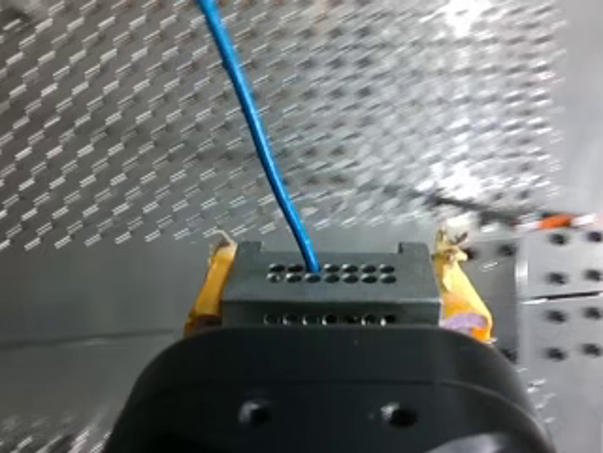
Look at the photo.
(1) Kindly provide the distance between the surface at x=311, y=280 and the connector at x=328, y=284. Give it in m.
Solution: 0.004 m
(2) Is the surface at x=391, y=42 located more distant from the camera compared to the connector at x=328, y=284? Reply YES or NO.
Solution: YES
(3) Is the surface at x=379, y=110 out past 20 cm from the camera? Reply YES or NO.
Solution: YES
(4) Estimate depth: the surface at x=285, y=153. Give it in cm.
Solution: 40.3 cm
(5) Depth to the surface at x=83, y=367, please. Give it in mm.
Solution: 412 mm
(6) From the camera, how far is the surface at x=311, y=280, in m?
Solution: 0.113 m
